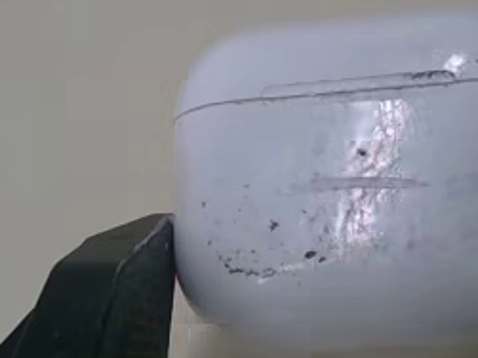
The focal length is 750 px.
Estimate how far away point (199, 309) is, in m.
0.092
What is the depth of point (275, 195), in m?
0.092
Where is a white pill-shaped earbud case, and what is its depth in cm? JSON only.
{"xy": [376, 179], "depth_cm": 9.2}
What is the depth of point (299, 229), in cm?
9.1
